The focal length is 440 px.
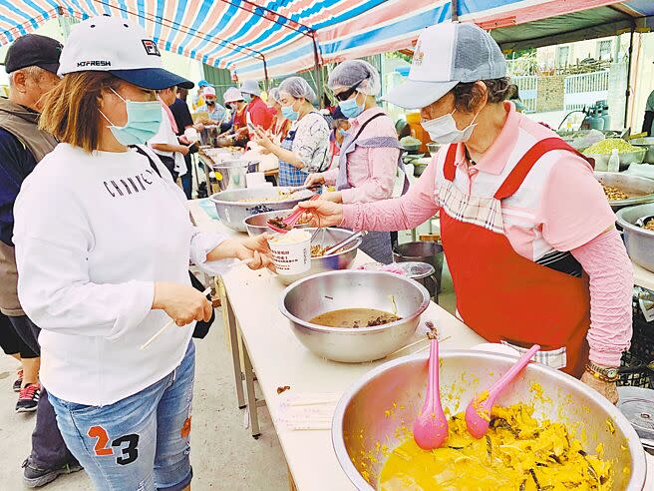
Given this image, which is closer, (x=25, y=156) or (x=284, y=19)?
(x=25, y=156)

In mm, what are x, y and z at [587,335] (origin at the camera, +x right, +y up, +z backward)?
(771, -267, -1312)

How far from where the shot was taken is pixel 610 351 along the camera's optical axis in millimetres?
1256

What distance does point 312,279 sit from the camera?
171 cm

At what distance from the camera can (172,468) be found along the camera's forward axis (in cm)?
165

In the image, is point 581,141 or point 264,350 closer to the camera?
point 264,350

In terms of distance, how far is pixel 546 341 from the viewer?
56.5 inches

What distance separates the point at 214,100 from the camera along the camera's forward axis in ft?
35.1

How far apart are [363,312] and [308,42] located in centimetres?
605

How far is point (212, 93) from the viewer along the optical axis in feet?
33.9

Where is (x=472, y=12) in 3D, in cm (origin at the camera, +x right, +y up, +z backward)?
(99, 159, -303)

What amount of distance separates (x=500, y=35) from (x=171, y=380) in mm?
5687

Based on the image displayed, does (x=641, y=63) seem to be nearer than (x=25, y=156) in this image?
No

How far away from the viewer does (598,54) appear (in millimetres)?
15039

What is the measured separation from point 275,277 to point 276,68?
319 inches

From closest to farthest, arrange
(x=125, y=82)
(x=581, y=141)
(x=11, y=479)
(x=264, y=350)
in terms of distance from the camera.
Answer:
(x=125, y=82) → (x=264, y=350) → (x=11, y=479) → (x=581, y=141)

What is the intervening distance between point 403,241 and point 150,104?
16.0 ft

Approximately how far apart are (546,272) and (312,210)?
105cm

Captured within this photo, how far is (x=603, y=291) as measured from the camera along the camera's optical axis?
1.25m

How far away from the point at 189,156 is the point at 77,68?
692 centimetres

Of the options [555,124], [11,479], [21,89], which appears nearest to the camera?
[21,89]

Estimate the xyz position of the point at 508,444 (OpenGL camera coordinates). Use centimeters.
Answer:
(39, -43, -96)

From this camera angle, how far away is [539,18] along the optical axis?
2746mm
